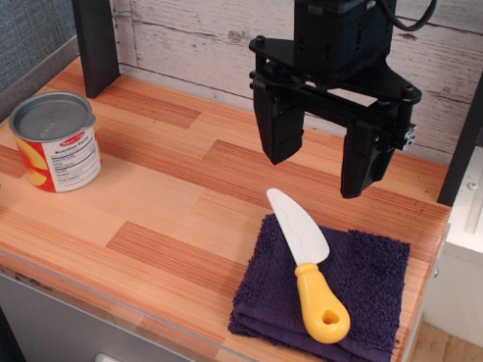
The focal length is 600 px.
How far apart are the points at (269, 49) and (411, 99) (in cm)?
8.5
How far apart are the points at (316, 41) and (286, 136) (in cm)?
7.5
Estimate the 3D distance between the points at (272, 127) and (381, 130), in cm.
6.7
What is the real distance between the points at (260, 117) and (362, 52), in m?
0.070
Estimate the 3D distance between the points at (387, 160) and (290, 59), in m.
0.074
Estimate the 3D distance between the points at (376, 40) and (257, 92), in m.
0.068
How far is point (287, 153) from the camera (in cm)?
35.5
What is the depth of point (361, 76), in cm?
28.9
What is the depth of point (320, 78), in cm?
29.1
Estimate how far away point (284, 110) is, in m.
0.334
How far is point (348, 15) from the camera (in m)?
0.269
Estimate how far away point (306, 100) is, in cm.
31.7
